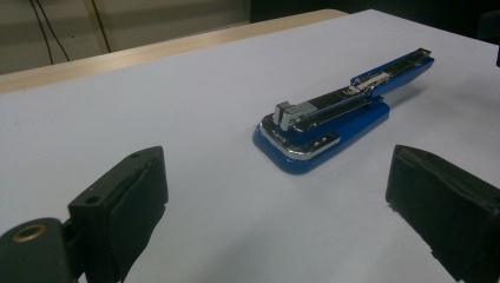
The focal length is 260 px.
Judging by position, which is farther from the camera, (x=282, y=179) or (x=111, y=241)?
(x=282, y=179)

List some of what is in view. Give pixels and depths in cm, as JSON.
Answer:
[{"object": "stapler", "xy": [342, 111], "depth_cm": 21.0}]

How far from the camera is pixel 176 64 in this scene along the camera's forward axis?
305mm

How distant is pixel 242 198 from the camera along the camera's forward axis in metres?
0.170

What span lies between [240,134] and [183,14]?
1446mm

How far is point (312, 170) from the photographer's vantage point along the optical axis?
0.191 metres

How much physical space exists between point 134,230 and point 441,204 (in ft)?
0.281

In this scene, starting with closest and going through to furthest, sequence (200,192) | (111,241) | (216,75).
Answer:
(111,241), (200,192), (216,75)

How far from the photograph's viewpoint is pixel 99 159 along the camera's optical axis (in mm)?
189

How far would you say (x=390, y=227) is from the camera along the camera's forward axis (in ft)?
0.522

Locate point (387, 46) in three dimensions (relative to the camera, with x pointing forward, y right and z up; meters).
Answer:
(0.377, 0.203, 0.141)

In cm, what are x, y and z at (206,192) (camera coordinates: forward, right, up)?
(17.2, -3.0, -3.4)

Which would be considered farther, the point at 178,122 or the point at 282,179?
the point at 178,122

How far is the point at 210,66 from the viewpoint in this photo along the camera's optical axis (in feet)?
1.000

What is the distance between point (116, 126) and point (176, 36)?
4.656 ft

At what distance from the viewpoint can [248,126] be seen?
0.740 ft

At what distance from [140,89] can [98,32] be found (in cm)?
121.0

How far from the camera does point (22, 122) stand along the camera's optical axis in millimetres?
216
